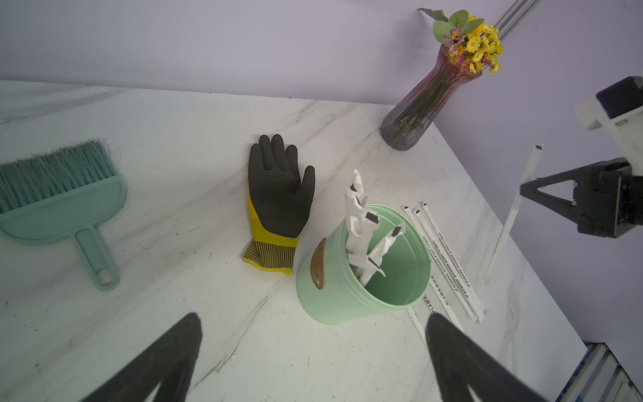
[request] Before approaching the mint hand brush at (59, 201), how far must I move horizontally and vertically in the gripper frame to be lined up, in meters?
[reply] 0.31 left, then 0.04 down
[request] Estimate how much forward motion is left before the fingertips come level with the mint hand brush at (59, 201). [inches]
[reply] 7
